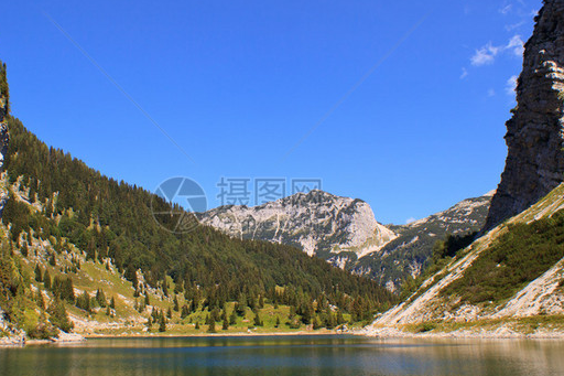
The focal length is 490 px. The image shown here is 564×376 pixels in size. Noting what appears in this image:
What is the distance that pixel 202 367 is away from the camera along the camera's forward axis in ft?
187

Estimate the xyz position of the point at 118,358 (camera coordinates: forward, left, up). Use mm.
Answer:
(68338, 23682, -24610)

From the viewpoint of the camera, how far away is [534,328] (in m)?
74.6

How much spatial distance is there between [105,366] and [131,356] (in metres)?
18.2

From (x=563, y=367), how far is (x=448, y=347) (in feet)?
92.8

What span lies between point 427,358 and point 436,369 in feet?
35.1

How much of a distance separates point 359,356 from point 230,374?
22794mm

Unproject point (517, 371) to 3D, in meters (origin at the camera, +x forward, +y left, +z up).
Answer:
(42.72, -19.42, -15.33)

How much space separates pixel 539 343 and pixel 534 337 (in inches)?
256

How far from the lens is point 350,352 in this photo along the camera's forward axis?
2985 inches

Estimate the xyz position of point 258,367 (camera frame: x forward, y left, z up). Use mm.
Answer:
(56475, 2907, -20847)

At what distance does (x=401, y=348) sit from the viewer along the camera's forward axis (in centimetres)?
7511

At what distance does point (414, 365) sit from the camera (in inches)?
2015

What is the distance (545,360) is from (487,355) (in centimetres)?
798

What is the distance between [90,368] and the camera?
2102 inches

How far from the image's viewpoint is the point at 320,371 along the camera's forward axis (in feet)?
168

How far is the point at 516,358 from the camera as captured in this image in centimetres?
5117

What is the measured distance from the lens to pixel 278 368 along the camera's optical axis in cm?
5489
